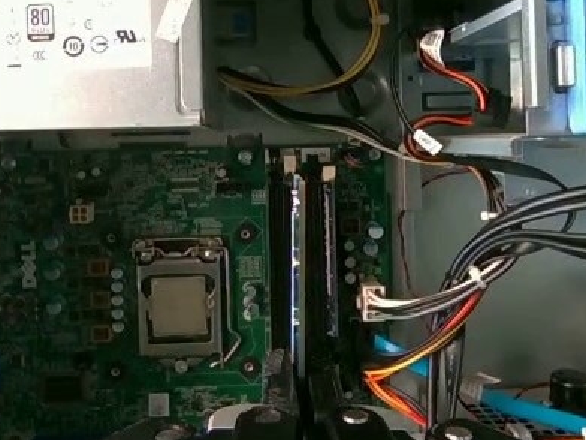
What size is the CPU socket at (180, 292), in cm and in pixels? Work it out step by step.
Actual size ≈ 6.6 cm
Endpoints: (179, 238), (182, 358)
Size in the image = √((182 - 179)² + (358 - 238)²) = 120 px
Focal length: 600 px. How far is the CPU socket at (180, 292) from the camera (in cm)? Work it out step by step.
Distance from the camera = focal length × actual size / size in the image = 600 × 6.6 / 120 = 33.0 cm
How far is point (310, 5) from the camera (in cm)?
34.3
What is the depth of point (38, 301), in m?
0.331
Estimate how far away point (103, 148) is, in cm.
33.4
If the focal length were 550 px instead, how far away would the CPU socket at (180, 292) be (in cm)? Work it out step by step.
Distance from the camera = focal length × actual size / size in the image = 550 × 6.6 / 120 = 30.2 cm
